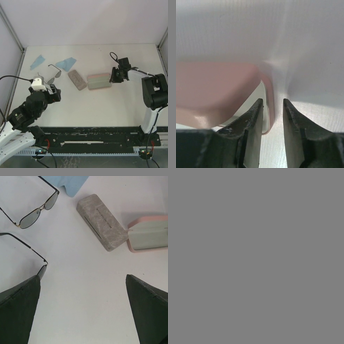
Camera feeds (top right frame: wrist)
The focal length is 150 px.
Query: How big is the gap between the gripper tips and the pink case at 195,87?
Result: Distance is 7.0 cm.
